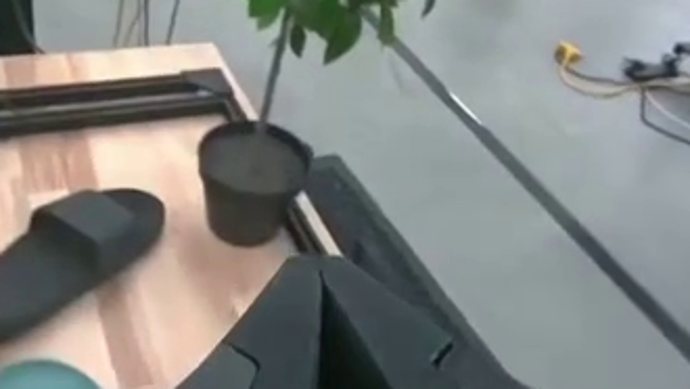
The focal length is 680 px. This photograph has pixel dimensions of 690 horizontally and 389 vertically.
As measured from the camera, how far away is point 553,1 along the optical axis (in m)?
3.80

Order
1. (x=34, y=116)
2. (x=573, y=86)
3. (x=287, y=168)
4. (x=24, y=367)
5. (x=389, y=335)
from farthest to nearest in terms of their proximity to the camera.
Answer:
1. (x=573, y=86)
2. (x=34, y=116)
3. (x=287, y=168)
4. (x=24, y=367)
5. (x=389, y=335)

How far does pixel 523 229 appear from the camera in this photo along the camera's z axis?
2.29 meters

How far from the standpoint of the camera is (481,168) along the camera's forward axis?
249.9cm

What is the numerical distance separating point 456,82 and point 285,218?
2.26m

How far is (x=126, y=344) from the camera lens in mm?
615

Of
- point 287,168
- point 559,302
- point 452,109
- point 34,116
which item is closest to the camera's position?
point 287,168

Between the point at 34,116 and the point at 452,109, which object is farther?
the point at 452,109

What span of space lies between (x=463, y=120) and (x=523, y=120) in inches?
10.94

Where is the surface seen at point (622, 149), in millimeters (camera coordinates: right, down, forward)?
(1060, -179, 2798)

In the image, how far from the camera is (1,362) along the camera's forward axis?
566 mm

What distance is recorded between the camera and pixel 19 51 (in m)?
1.07

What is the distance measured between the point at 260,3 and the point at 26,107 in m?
0.45

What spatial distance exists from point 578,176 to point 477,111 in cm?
45.1

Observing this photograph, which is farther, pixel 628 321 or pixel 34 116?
pixel 628 321

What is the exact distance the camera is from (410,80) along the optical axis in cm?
285.0

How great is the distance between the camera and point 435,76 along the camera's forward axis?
292.3 centimetres

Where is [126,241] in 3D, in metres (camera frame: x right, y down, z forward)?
(-0.220, 0.047, 0.660)

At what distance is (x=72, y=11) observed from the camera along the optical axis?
2623 millimetres

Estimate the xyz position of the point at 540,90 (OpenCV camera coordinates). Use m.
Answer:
(0.820, -0.447, 3.025)

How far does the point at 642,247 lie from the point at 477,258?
0.61 metres

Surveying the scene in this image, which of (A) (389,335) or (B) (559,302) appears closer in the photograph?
(A) (389,335)

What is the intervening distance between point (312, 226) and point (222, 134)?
0.14m
